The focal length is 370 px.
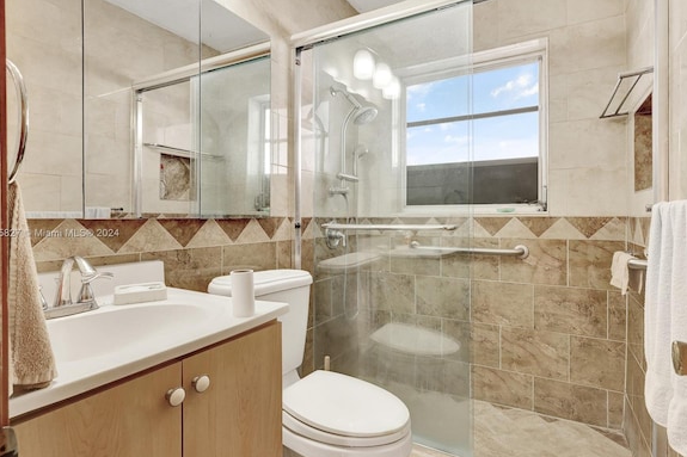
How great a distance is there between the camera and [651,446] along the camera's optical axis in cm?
125

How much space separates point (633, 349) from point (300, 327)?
4.74ft

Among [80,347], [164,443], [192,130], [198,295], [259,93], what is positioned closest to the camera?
[164,443]

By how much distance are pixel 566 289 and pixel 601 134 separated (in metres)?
0.79

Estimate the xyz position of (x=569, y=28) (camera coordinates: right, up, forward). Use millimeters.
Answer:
(1147, 1018, 1878)

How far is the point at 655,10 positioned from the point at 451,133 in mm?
727

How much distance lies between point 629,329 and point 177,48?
7.35 feet

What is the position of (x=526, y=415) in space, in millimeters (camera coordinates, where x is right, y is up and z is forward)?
(962, -987, 1918)

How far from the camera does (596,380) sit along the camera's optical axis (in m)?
1.82

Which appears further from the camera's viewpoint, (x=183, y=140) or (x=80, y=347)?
(x=183, y=140)

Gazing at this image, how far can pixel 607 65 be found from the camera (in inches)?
70.7

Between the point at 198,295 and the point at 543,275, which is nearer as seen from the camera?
the point at 198,295

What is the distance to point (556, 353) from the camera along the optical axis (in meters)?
1.90

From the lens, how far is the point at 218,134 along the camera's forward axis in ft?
4.84

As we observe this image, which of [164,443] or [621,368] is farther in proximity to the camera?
[621,368]

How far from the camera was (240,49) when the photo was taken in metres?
1.58

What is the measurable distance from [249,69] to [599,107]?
168 centimetres

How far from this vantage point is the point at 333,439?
1.13m

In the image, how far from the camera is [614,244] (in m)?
1.77

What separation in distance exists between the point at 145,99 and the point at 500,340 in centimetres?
200

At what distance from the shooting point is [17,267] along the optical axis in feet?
1.61

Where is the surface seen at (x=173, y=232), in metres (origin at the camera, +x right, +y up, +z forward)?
(-0.59, -0.01, 1.30)

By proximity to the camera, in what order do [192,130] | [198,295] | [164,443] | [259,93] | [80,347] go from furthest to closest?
[259,93]
[192,130]
[198,295]
[80,347]
[164,443]
